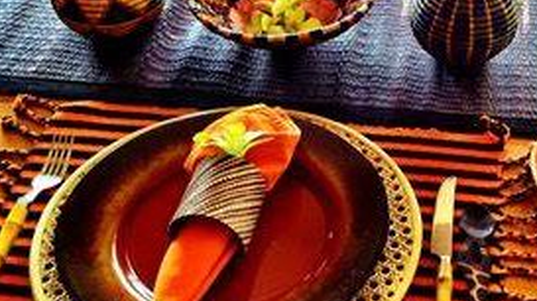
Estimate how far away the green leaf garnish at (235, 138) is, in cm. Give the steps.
Endpoints: (195, 135), (266, 140)
True span ≈ 6.2 cm
Span in pixels = √((266 - 195)² + (140 - 135)²) = 71 px
Focal length ≈ 880 px
Depth = focal length × true span / span in pixels = 880 × 6.2 / 71 = 76.8 cm
